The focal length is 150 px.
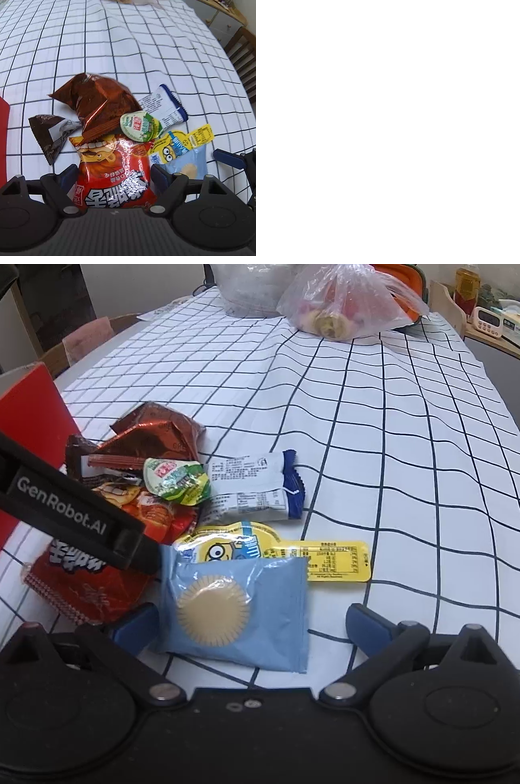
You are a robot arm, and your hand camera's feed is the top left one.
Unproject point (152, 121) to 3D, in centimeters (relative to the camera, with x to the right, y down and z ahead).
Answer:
(2.7, -0.7, 16.0)

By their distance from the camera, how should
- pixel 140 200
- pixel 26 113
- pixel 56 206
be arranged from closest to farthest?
1. pixel 56 206
2. pixel 140 200
3. pixel 26 113

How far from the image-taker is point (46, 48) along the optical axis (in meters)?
0.21

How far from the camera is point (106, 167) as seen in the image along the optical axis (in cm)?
14.1

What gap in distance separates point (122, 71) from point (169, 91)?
78 millimetres

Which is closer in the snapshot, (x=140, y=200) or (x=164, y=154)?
(x=140, y=200)

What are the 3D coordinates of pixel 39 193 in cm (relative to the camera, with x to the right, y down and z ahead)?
(-5.9, 4.4, 7.9)

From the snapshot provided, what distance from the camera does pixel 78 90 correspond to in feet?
0.48

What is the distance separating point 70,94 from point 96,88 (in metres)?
0.03

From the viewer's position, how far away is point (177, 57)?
0.25 metres

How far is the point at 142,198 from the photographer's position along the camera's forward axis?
0.441 feet

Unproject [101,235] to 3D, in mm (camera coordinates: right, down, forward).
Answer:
(-9, 38, 42)

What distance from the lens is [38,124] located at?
0.12m

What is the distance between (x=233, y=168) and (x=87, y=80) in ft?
0.88

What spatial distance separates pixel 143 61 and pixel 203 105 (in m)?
0.12

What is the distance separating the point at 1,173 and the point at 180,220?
0.20 m

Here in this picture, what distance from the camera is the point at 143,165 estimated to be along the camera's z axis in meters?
0.15

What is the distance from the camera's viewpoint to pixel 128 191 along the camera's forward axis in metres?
0.14

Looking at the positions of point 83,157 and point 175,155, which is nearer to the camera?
point 83,157

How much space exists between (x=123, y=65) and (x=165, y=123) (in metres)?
0.11

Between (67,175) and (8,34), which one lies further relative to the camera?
(8,34)

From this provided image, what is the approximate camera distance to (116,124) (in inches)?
5.80

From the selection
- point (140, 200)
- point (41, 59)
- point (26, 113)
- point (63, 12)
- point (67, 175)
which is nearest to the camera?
point (67, 175)
